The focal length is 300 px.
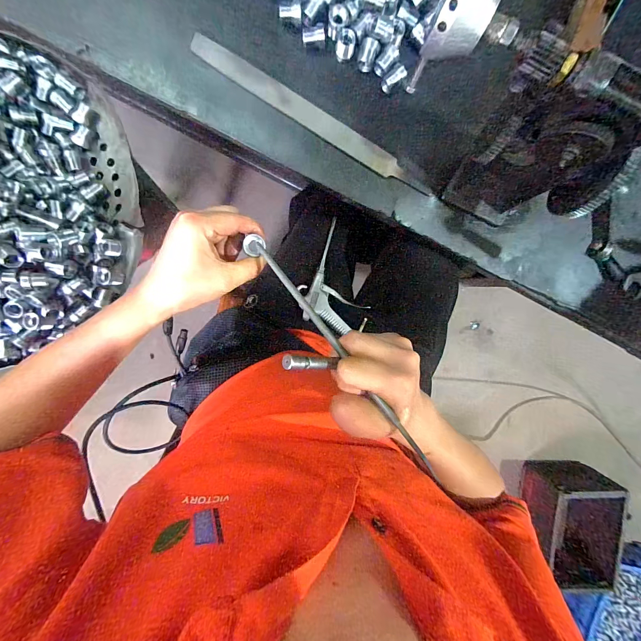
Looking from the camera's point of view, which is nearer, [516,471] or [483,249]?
[483,249]

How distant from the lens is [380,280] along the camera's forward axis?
1.636ft

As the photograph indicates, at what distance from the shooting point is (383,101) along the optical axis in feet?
1.144

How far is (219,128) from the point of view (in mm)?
345

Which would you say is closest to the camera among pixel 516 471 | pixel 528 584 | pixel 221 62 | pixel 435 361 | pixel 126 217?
pixel 528 584

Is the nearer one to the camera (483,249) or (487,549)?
(487,549)

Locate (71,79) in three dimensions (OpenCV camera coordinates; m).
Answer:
(-0.294, -0.284, 0.359)

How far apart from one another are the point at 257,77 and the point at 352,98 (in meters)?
0.108

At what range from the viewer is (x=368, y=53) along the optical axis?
0.330 metres

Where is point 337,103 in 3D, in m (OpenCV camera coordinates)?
(0.019, -0.254, 0.356)

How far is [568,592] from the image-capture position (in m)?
1.151

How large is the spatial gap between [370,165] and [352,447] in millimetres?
310

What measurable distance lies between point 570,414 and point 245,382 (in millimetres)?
1223

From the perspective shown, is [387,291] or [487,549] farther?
[387,291]

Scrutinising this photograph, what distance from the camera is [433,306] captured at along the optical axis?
0.466 m

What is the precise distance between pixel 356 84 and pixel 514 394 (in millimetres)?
1095

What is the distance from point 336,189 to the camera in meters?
0.368

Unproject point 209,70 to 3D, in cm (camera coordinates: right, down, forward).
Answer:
(-12.0, -27.1, 33.1)

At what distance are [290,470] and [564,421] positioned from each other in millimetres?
1244

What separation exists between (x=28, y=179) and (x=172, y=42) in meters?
0.225

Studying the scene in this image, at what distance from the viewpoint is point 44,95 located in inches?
14.14

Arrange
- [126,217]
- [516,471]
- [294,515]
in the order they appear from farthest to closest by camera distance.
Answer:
[516,471] > [126,217] > [294,515]

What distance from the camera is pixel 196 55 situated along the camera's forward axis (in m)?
0.328
